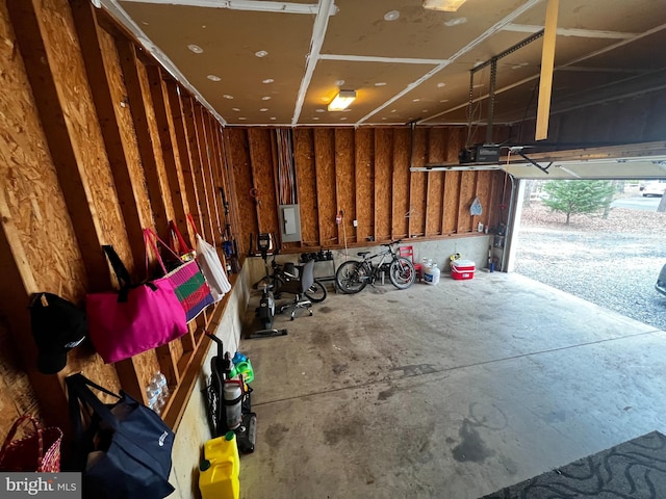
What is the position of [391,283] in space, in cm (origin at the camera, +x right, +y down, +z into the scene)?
(119, 68, 552)

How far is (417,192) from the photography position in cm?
573

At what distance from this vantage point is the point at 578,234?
9742mm

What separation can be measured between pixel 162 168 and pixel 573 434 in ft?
12.4

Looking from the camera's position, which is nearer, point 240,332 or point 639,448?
point 639,448

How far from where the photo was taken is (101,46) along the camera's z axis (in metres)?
1.30

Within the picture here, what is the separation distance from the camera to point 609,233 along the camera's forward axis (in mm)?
9703

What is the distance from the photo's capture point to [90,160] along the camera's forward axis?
4.11 feet

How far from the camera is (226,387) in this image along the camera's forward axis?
2.12 m

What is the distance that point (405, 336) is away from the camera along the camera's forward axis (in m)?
3.66

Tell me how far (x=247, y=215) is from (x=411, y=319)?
344cm

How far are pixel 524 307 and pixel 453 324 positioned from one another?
1450 millimetres

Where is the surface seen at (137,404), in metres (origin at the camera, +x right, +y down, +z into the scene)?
(-0.74, 0.59, 1.04)

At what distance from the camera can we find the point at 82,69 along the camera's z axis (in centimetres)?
127

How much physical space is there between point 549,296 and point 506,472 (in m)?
3.86

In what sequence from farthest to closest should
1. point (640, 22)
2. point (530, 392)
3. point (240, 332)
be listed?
point (240, 332) → point (530, 392) → point (640, 22)

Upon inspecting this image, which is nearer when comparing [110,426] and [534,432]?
[110,426]

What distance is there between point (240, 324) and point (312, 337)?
3.56 feet

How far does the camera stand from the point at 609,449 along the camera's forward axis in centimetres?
206

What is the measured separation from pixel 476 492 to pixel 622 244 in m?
10.2

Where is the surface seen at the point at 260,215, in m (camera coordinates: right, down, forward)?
(-1.38, -0.65, 5.21)

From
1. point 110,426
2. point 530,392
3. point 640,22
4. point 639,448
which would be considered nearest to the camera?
point 110,426
